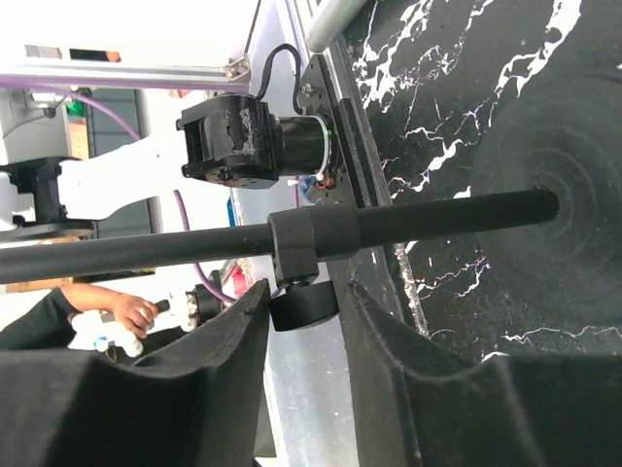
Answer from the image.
- the rod at (396, 224) distance along gripper axis: 2 cm
- the rod at (396, 224) lateral offset: Right by 3 cm
